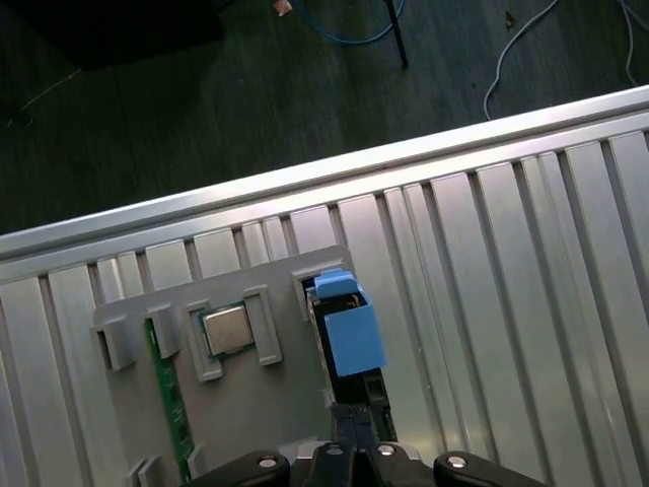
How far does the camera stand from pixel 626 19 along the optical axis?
1215 millimetres

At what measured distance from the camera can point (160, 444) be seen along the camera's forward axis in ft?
1.00

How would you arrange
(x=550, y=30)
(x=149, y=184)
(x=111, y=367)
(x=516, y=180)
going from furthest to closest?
(x=550, y=30) > (x=149, y=184) > (x=516, y=180) > (x=111, y=367)

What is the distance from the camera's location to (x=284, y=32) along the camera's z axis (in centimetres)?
116.4

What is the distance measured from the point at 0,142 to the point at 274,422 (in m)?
1.26

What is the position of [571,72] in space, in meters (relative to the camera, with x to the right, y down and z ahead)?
(0.746, -0.530, 1.198)

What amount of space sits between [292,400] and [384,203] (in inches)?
6.81

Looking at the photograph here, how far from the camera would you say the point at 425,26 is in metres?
1.19

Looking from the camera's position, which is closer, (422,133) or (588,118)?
(588,118)

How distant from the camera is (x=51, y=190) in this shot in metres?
1.11

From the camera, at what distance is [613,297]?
0.33 m

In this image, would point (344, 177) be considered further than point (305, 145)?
No

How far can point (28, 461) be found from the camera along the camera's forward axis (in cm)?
30.5

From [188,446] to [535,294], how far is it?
0.979 ft

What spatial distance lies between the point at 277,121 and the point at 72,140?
0.58m

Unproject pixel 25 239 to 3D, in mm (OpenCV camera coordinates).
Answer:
(-237, -6, 314)

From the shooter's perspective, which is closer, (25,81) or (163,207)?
(163,207)

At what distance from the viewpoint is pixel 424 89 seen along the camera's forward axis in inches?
46.15

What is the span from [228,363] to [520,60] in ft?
4.21

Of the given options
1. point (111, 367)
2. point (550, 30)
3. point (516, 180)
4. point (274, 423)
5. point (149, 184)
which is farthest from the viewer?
point (550, 30)

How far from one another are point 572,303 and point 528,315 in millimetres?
38

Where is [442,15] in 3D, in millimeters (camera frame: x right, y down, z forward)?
(354, -697, 1192)

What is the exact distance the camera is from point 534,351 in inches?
12.86
